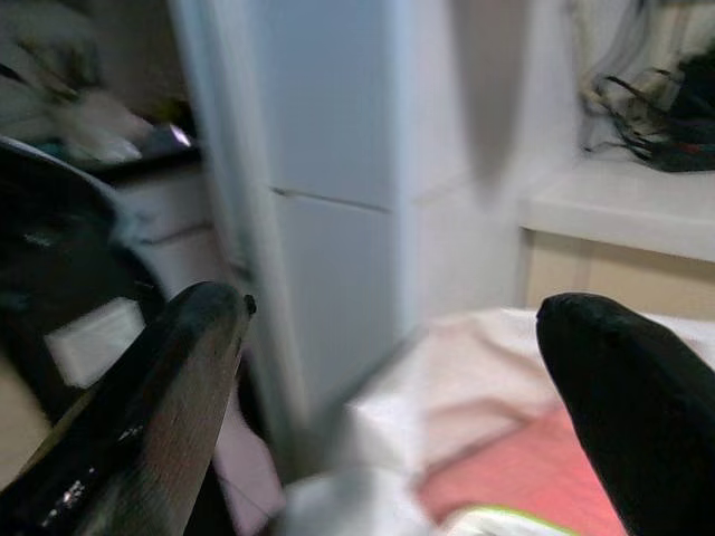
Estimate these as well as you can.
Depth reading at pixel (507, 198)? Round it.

roughly 39 cm

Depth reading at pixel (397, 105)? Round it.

roughly 26 cm

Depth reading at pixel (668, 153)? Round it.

roughly 54 cm

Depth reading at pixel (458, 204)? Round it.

roughly 32 cm

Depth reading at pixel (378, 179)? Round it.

roughly 29 cm

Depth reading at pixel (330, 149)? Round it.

roughly 30 cm

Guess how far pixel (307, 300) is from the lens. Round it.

roughly 38 cm

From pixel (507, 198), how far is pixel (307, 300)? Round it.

roughly 19 cm

